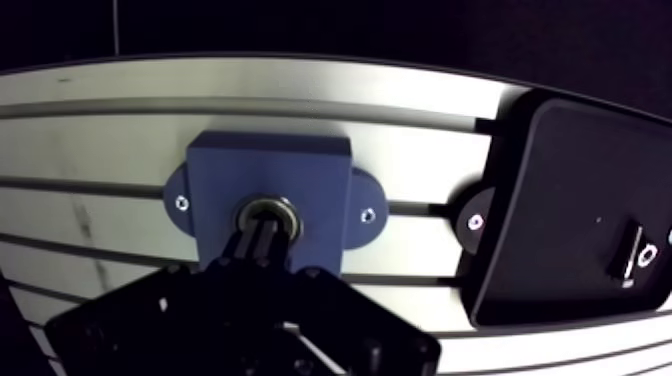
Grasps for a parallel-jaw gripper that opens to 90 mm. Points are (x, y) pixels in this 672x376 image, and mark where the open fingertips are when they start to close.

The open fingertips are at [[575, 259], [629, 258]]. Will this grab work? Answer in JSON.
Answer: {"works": false, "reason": "finger_hits_object"}

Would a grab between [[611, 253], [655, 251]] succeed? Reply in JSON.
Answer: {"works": true}

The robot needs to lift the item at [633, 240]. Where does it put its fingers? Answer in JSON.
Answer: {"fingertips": [[607, 261], [657, 243]]}

